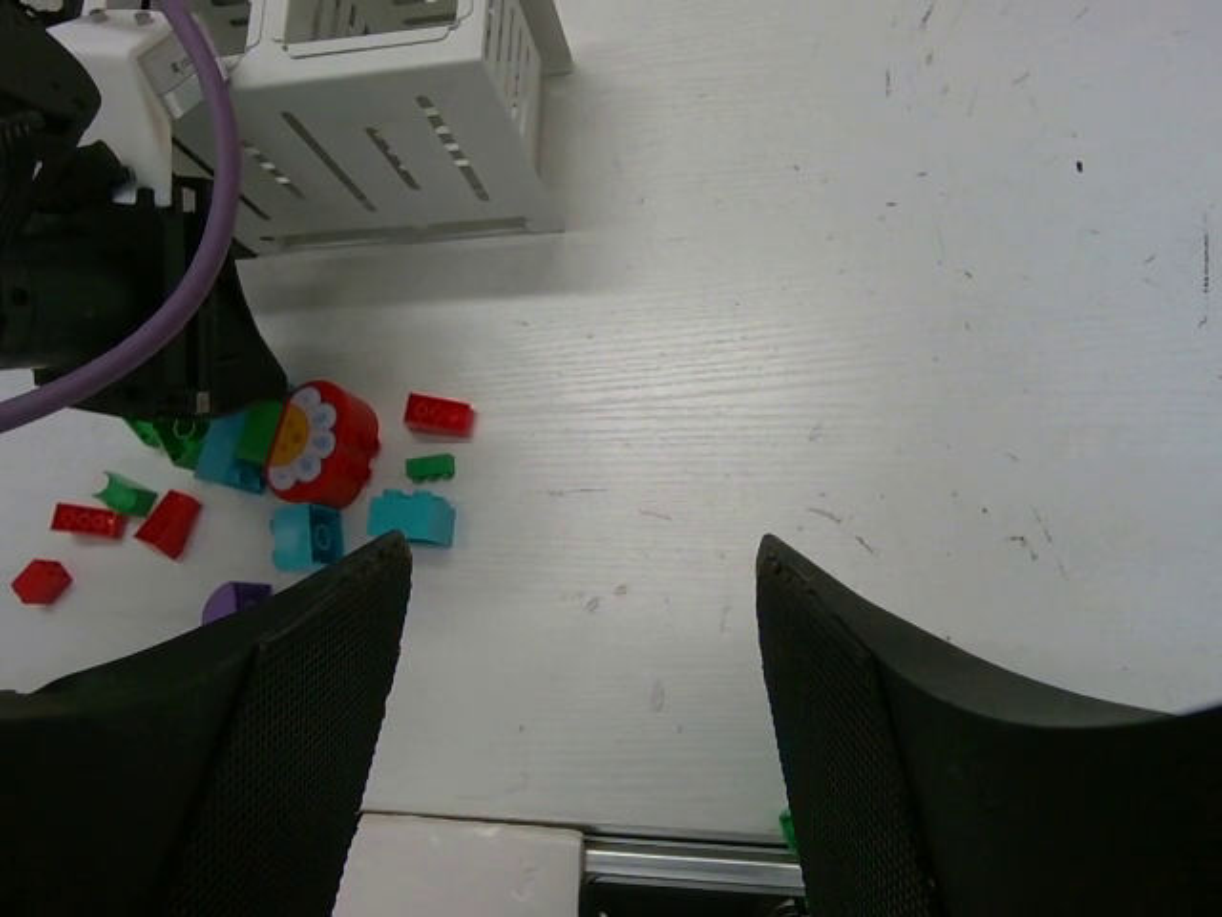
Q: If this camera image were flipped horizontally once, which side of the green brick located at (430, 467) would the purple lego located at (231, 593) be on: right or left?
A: Right.
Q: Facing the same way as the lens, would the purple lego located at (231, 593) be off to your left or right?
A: Left.
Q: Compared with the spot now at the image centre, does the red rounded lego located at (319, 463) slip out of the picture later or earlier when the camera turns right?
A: Earlier.
